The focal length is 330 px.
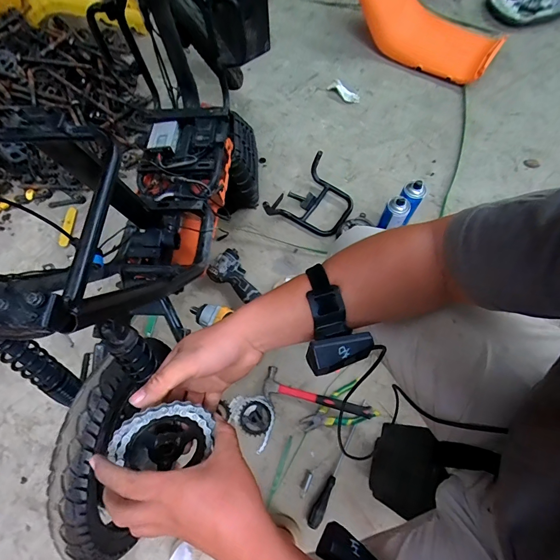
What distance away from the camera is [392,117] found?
100.8 cm

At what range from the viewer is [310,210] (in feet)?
3.291

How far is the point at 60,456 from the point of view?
0.460m

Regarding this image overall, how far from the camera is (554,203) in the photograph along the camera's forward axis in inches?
9.87

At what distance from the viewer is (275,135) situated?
1.030 meters

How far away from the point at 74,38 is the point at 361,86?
94.2cm

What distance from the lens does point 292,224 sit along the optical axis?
3.268 feet

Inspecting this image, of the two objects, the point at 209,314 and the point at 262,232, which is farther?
the point at 262,232

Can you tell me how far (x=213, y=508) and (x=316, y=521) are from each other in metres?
0.567

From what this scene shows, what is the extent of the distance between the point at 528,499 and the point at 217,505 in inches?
10.37

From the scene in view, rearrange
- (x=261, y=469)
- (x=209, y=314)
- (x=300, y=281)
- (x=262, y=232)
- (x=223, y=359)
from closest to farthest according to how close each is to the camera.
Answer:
1. (x=223, y=359)
2. (x=300, y=281)
3. (x=209, y=314)
4. (x=261, y=469)
5. (x=262, y=232)

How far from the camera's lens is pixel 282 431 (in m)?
0.813

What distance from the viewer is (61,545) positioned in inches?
17.92

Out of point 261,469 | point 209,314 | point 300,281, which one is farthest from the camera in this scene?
point 261,469

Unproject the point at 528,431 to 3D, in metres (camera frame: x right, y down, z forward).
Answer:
(0.217, 0.133, 0.285)

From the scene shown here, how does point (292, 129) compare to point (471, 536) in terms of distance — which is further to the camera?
point (292, 129)

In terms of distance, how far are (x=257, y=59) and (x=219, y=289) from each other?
0.793 metres

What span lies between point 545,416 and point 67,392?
0.667 m

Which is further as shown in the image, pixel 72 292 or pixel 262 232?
pixel 262 232

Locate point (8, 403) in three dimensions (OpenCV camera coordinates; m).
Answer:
(-0.698, 0.319, 0.837)

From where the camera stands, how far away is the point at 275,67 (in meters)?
1.085

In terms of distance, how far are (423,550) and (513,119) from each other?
1228 mm

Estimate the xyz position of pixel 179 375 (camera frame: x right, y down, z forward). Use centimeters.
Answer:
(-9.6, 9.1, 30.9)
